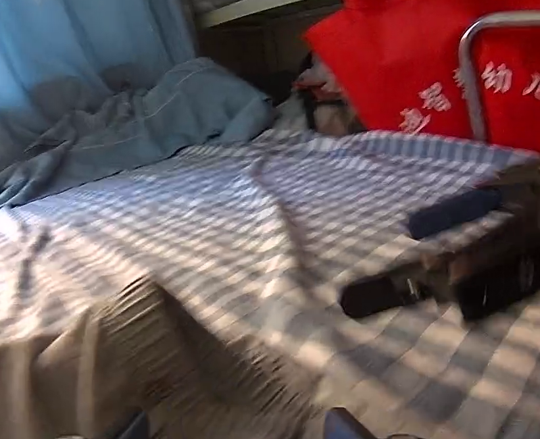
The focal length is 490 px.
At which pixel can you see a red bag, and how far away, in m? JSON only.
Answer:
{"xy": [480, 33], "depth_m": 0.594}

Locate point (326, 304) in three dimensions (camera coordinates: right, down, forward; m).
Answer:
(0.039, 0.058, 0.331)

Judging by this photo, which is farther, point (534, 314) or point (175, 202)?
point (175, 202)

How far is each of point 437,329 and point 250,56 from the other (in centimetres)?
156.5

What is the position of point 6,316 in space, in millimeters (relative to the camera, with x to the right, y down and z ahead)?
(-245, 84, 403)

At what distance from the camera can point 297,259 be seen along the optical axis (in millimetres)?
407

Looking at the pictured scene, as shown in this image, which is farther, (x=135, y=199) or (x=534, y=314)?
(x=135, y=199)

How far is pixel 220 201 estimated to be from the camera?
0.655m

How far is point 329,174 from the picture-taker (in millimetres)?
707

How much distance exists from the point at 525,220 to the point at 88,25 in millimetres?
1524

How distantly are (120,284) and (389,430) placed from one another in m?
0.309

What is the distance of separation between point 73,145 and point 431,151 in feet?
2.989

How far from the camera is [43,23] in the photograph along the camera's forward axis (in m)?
1.291

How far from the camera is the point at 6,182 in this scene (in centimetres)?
105.4

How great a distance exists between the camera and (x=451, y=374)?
0.230 m

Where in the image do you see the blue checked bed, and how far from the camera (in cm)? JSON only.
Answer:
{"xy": [33, 291], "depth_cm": 45.5}

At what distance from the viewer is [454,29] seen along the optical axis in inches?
24.33

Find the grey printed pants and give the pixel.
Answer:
(72,408)

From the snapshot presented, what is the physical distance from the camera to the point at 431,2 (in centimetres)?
63.3
